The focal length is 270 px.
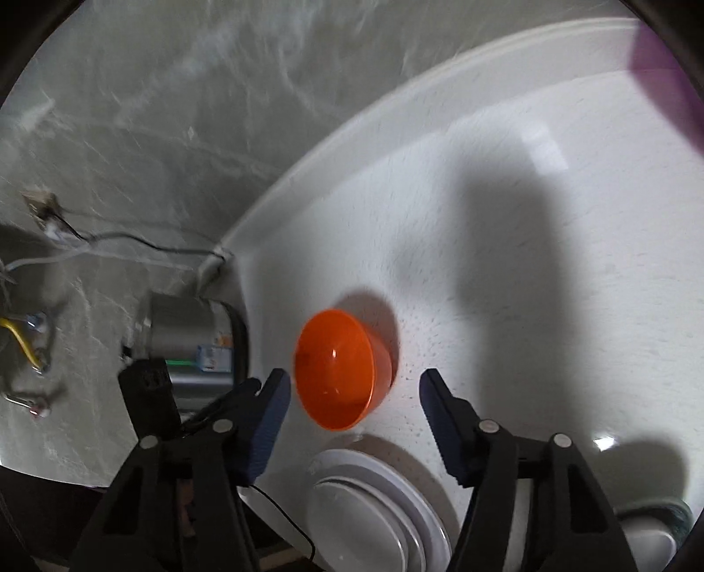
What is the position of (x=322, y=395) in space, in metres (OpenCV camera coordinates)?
(-0.030, 0.091, 0.260)

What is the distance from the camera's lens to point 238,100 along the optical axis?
20.0 cm

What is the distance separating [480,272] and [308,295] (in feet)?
0.733

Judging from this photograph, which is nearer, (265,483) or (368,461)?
(368,461)

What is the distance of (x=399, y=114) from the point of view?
228 millimetres

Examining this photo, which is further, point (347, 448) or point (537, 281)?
point (347, 448)

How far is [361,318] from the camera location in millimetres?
282

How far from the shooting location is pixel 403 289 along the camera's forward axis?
0.247m

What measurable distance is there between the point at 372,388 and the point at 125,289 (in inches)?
25.14

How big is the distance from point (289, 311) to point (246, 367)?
0.172m

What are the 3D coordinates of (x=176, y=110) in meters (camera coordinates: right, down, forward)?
(-0.184, -0.203, 0.185)

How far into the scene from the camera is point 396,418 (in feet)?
0.768

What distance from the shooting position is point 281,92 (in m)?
0.201

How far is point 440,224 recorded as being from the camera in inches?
8.86

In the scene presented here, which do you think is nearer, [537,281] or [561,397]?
[561,397]

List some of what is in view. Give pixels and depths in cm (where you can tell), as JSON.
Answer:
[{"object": "grey marble wall", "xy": [154, 132], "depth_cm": 20.0}, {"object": "blue-patterned plate", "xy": [651, 527]}, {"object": "metal appliance", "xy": [193, 343], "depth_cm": 39.4}]

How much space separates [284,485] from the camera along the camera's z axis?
356mm

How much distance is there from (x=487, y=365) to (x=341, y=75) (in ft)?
0.935
